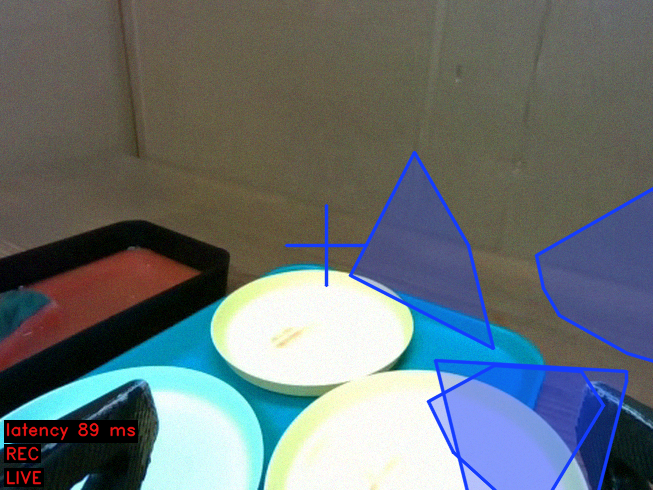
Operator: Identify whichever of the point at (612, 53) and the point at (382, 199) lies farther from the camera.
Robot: the point at (382, 199)
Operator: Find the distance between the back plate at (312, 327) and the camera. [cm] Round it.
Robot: 43 cm
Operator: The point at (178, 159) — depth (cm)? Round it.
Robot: 96 cm
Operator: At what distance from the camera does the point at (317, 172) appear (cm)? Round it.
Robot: 75 cm
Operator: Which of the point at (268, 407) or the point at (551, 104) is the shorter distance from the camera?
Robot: the point at (268, 407)
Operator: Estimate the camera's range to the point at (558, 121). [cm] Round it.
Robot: 51 cm
